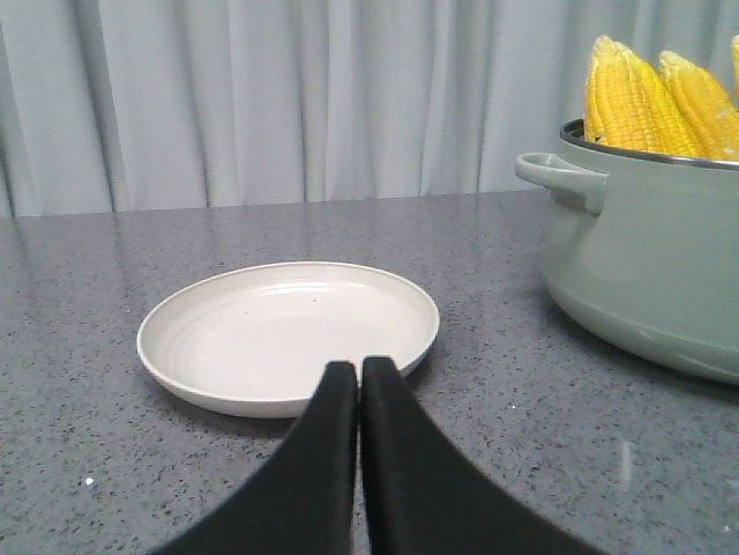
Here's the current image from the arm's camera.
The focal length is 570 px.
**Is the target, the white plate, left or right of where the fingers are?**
left

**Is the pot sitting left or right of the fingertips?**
right

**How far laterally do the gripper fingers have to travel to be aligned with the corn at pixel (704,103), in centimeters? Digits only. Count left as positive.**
-27.1

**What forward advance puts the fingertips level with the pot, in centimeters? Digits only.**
20.2

